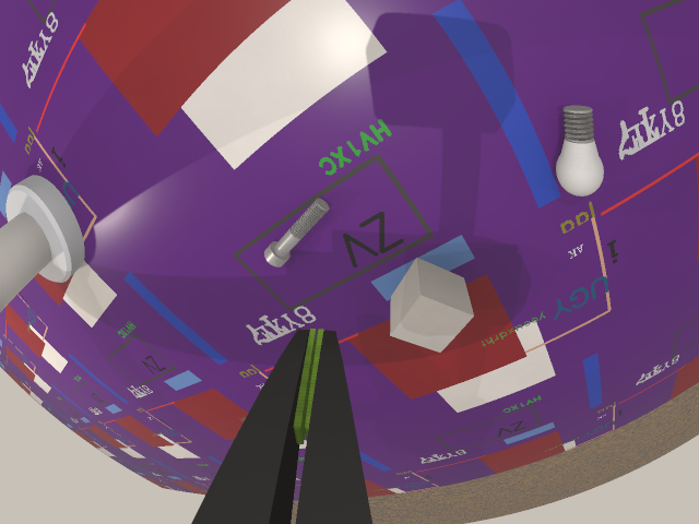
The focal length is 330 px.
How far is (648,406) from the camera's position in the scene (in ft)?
0.820

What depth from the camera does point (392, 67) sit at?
0.387 ft

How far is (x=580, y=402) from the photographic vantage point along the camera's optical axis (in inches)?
9.48

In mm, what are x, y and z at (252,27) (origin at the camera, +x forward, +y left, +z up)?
(112, 41, 100)

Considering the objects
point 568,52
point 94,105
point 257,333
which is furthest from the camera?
point 257,333

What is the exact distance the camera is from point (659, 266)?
0.151 metres

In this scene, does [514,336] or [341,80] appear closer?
[341,80]

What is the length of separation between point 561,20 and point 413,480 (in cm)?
48.7

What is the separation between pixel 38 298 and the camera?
25.0 centimetres

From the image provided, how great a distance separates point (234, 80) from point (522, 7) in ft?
0.425

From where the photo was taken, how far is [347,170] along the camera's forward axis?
0.482ft

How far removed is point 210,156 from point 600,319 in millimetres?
264

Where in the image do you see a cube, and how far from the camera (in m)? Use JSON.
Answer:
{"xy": [429, 306], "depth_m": 0.148}

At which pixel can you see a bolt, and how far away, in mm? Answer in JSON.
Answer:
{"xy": [300, 227], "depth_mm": 156}

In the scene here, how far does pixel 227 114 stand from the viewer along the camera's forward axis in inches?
5.33

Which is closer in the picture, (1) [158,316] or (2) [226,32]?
(2) [226,32]

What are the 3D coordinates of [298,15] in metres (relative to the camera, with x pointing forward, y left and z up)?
(0.108, 0.021, 0.102)

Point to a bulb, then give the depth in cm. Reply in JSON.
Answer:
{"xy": [579, 154], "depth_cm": 10.9}

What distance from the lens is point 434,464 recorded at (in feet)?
1.082

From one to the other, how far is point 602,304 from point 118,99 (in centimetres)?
31.9
